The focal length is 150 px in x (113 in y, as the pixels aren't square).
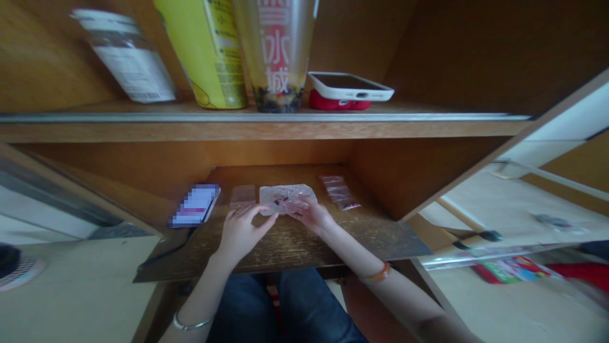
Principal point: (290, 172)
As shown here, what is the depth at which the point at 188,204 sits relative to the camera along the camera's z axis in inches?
16.08

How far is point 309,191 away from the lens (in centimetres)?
49.7

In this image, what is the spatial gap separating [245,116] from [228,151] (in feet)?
1.456

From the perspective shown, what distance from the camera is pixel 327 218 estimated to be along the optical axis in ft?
1.017

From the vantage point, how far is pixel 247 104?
208 mm

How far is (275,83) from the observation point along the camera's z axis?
154 millimetres

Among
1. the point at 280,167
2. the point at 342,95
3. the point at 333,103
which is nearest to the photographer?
the point at 342,95

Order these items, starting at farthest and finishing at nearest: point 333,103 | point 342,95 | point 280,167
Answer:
1. point 280,167
2. point 333,103
3. point 342,95

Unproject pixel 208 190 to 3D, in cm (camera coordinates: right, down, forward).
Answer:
(-23.8, 7.0, 44.1)

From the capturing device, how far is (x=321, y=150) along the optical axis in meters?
0.608

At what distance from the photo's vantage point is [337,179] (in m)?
0.518

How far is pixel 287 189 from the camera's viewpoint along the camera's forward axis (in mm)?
503

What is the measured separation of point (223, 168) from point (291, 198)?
33.4 centimetres

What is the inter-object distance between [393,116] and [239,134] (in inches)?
6.58

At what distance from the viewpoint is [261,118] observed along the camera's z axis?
154 millimetres

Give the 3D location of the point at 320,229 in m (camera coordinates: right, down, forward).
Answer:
(0.061, 0.153, 0.306)

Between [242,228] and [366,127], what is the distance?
0.268 meters

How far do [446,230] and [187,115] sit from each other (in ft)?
2.363

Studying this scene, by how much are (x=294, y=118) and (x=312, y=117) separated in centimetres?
1.9

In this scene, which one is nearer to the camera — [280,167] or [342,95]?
[342,95]

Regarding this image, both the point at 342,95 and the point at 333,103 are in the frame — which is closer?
the point at 342,95

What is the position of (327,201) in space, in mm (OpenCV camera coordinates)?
(111, 119, 460)
